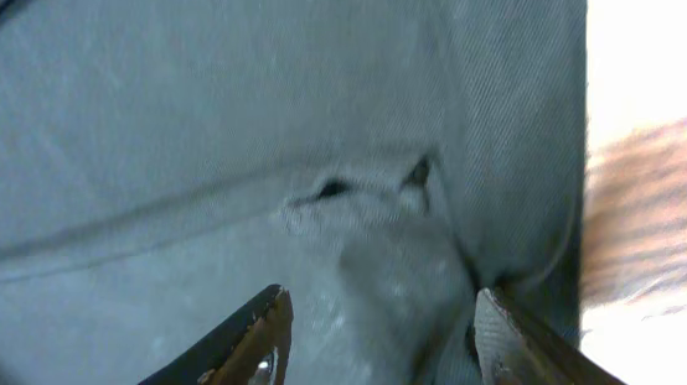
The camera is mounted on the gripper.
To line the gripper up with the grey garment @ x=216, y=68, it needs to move 0.062 m to the left.
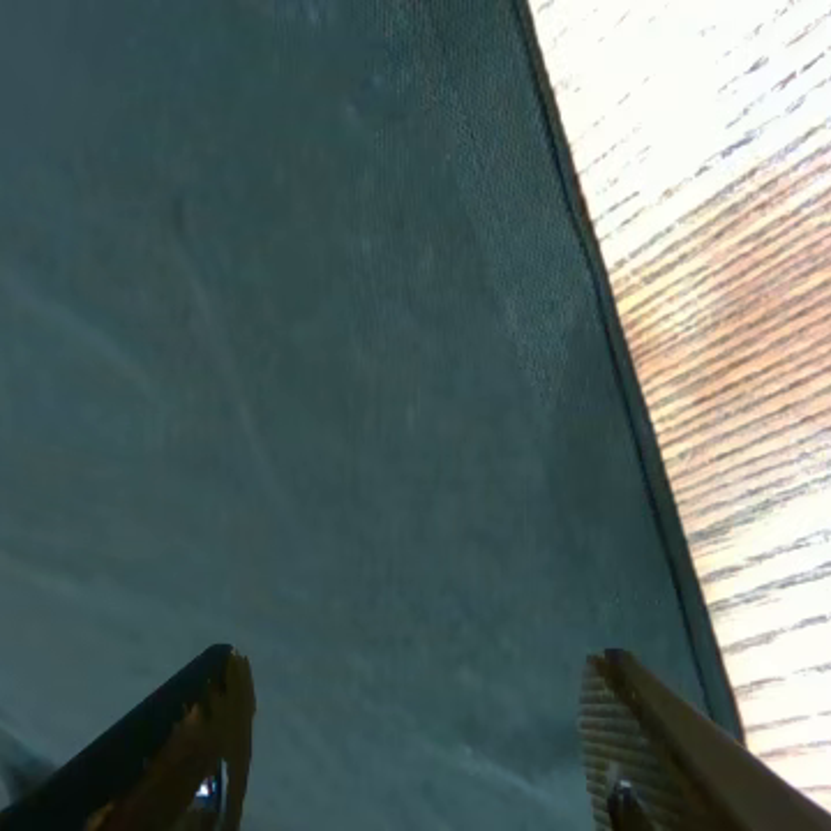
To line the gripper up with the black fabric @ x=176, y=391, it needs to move 0.072 m to the left.
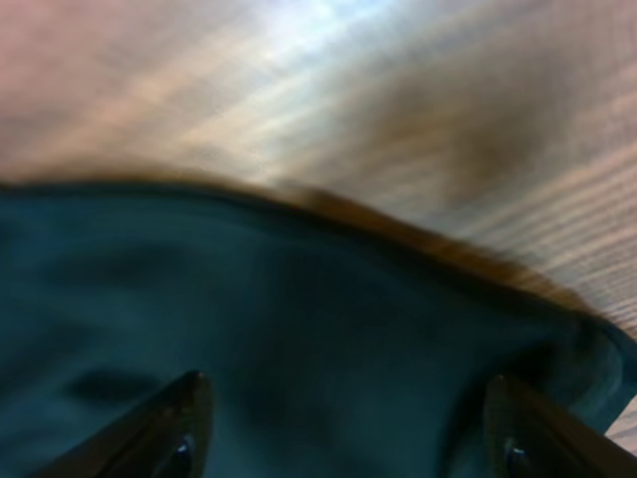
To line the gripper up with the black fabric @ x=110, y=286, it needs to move 0.086 m to the left.
